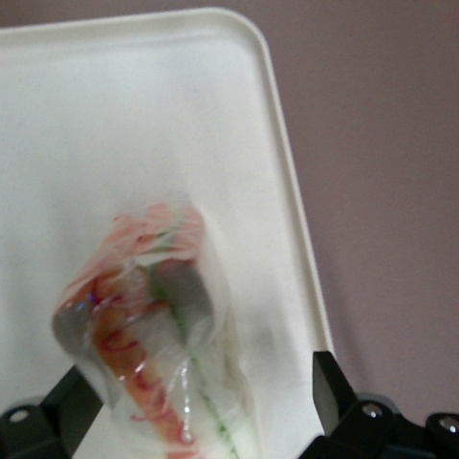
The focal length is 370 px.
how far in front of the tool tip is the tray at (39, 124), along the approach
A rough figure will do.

73 mm

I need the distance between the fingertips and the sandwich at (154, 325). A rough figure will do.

40 mm

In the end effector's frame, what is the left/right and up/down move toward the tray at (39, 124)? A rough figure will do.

Left 105 mm / up 107 mm

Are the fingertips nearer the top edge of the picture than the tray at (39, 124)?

No

